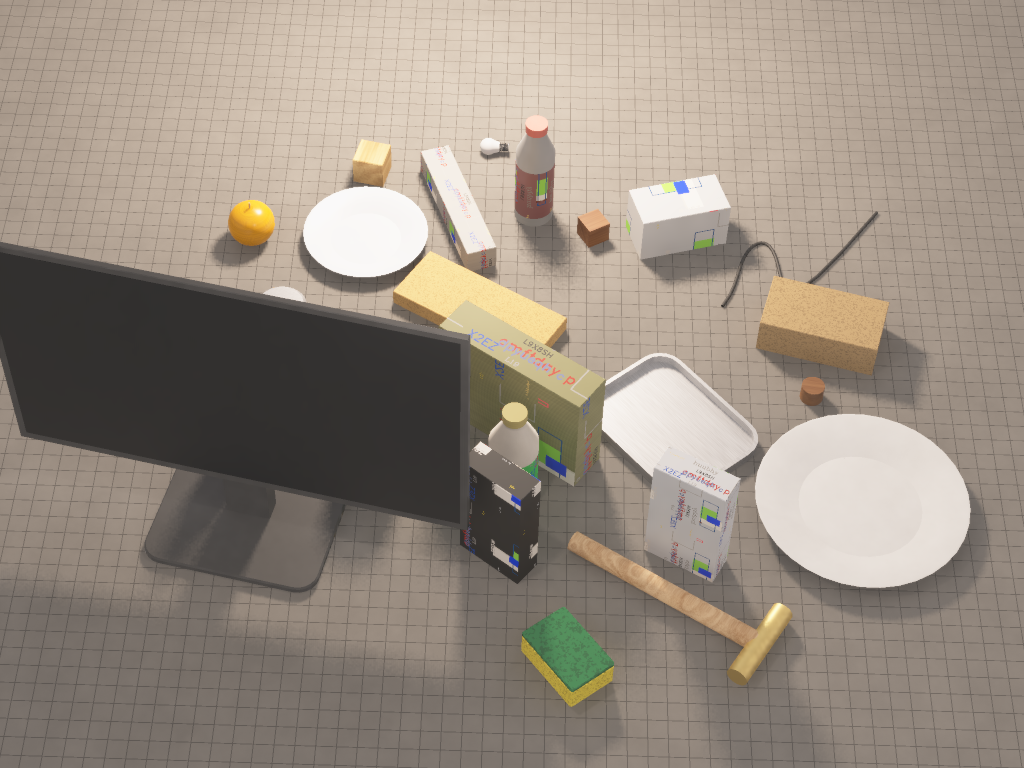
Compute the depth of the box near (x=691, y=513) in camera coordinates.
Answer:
2.42 metres
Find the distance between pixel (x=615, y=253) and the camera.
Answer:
2.84 metres
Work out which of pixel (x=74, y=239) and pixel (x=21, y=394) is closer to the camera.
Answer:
pixel (x=21, y=394)
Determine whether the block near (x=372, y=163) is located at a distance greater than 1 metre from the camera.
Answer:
yes
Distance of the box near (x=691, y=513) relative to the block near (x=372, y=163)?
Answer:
0.76 metres
